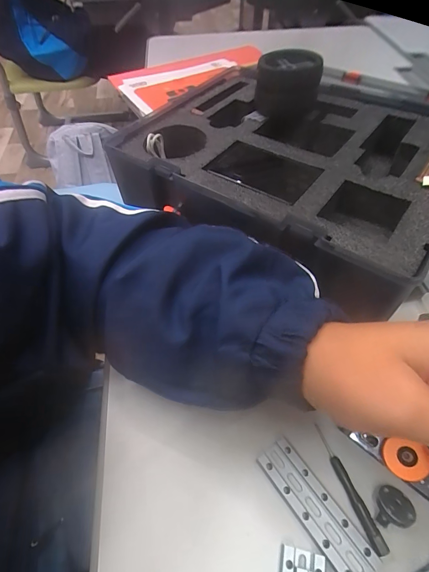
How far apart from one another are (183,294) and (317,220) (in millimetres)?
120

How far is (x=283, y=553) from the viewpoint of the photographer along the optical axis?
0.179m

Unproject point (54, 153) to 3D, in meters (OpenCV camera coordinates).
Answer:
(-0.504, -0.418, 1.009)

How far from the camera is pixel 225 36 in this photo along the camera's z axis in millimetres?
739

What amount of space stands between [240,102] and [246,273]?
0.282m

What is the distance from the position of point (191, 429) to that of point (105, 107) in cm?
192.0

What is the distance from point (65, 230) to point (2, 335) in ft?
0.285

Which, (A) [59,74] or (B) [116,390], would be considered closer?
(B) [116,390]

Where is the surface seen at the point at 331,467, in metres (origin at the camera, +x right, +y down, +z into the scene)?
(0.077, 0.120, 0.212)

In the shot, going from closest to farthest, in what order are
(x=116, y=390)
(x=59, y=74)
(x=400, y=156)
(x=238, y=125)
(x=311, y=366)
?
1. (x=311, y=366)
2. (x=116, y=390)
3. (x=400, y=156)
4. (x=238, y=125)
5. (x=59, y=74)

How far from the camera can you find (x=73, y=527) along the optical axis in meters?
0.318

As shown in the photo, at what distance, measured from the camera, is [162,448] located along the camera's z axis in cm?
21.9

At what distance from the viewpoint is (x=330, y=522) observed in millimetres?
191

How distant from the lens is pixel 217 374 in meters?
0.189

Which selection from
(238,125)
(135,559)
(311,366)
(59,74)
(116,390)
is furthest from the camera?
(59,74)

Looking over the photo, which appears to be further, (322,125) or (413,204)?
(322,125)

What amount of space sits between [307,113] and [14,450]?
0.428 meters

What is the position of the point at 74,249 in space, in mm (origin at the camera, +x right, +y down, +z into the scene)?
(-100, -26, 228)

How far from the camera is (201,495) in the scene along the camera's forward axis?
0.205 meters

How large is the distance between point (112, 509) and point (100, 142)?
40.63 inches

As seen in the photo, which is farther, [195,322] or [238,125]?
[238,125]

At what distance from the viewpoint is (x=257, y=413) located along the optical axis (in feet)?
0.751

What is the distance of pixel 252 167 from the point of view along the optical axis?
0.291 metres
